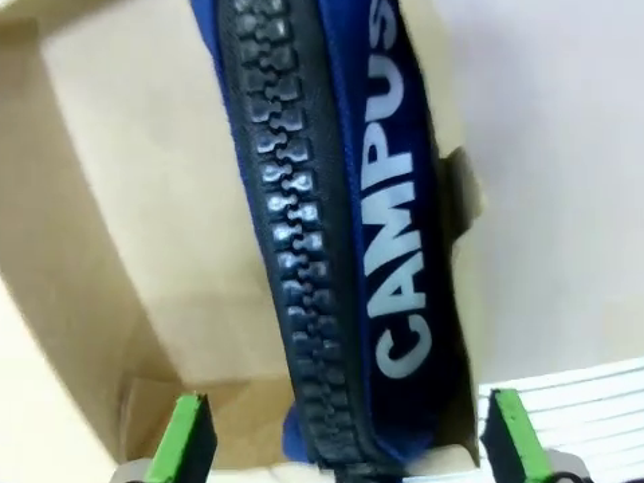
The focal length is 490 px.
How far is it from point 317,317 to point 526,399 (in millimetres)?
381

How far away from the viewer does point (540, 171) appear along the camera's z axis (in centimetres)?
21.1

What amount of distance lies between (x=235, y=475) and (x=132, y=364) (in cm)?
9.0

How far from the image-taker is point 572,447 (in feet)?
1.46

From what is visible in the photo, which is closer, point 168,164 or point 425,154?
point 425,154

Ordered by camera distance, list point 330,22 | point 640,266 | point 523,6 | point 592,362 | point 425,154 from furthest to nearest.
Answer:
1. point 592,362
2. point 640,266
3. point 523,6
4. point 425,154
5. point 330,22

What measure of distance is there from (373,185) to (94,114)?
0.544 ft

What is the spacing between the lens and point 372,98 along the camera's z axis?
0.413 feet

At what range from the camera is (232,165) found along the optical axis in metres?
0.23

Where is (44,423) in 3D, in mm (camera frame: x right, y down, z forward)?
(-144, 91, 212)

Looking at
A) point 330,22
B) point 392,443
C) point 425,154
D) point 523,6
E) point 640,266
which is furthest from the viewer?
point 640,266

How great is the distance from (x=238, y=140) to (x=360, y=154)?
3.2cm

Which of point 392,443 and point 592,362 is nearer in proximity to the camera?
point 392,443

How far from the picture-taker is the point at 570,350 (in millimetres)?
246

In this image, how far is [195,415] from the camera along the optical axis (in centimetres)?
12.8

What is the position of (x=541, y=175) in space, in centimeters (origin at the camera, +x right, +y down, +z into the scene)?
(10.2, -3.2, 21.2)

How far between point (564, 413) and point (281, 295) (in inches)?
16.64

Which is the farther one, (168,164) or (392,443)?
(168,164)

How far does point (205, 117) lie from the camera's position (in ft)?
0.72

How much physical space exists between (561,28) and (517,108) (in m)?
0.04

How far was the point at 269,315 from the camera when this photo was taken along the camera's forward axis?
26.2cm

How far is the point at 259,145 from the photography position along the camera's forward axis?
0.403 ft

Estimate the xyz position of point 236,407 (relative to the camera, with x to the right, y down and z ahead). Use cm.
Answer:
(-4.8, 9.1, 25.7)
